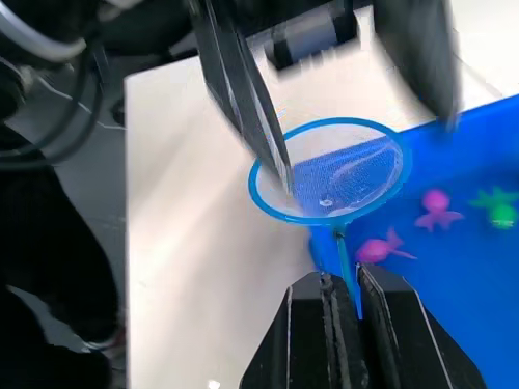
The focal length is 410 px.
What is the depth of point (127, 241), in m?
0.365
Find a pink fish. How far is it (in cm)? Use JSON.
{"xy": [436, 201], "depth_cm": 30.2}
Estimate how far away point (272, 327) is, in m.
0.074
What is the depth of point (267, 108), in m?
0.136
